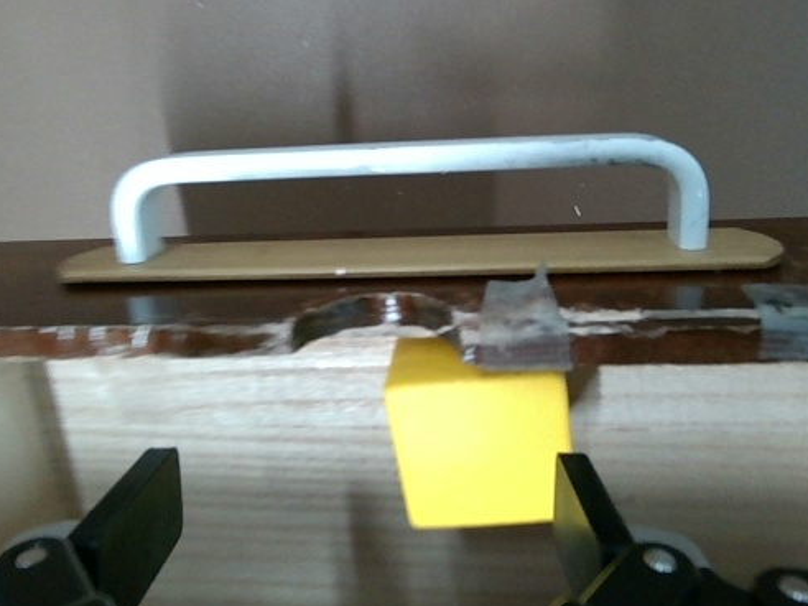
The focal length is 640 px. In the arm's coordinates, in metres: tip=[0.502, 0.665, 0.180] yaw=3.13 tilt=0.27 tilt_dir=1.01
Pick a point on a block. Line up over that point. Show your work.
Block: pixel (476, 432)
Spot straight below the gripper: (388, 414)
Offset right in the image: about 0.025 m
Offset up in the image: about -0.005 m
Image right, in the arm's axes = (cos(yaw), sin(yaw)) = (cos(3.13), sin(3.13)) = (-1.000, 0.012)
Image up, in the arm's axes = (-sin(yaw), cos(yaw)) = (-0.012, -1.000)
Move = offset right * image right + offset up * image up = 0.025 * (-1.000, 0.012) + (-0.005) * (-0.012, -1.000) = (-0.025, 0.005) m
Target = tip + move = (0.502, 0.665) + (-0.025, 0.005) = (0.477, 0.670) m
Distance to move = sqrt((-0.025)^2 + 0.005^2) = 0.025 m
Lined up to begin with (within 0.02 m)? 0.025 >= 0.02, so no
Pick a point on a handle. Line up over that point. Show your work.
Handle: pixel (412, 157)
Spot straight below the gripper: (388, 414)
Offset right in the image: about 0.005 m
Offset up in the image: about 0.073 m
Image right, in the arm's axes = (cos(yaw), sin(yaw)) = (cos(3.13), sin(3.13)) = (-1.000, 0.012)
Image up, in the arm's axes = (-sin(yaw), cos(yaw)) = (-0.012, -1.000)
Move = offset right * image right + offset up * image up = 0.005 * (-1.000, 0.012) + 0.073 * (-0.012, -1.000) = (-0.006, -0.073) m
Target = tip + move = (0.502, 0.665) + (-0.006, -0.073) = (0.496, 0.592) m
Distance to move = sqrt((-0.006)^2 + (-0.073)^2) = 0.073 m
Lined up to begin with (within 0.02 m)? 0.073 >= 0.02, so no
